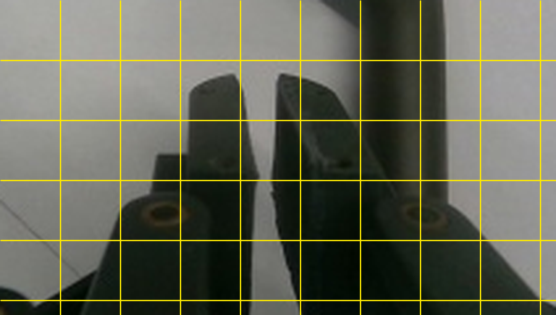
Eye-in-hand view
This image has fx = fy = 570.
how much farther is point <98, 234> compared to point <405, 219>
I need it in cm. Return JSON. {"result_cm": 5.7}
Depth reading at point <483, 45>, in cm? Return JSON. {"result_cm": 14.6}
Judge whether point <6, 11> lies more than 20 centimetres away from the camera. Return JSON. {"result": false}
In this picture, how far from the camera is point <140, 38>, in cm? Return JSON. {"result_cm": 13.7}
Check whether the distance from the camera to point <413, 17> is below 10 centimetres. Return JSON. {"result": false}
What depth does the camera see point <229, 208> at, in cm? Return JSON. {"result_cm": 7.7}
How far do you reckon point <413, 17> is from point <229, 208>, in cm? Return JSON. {"result_cm": 7.7}
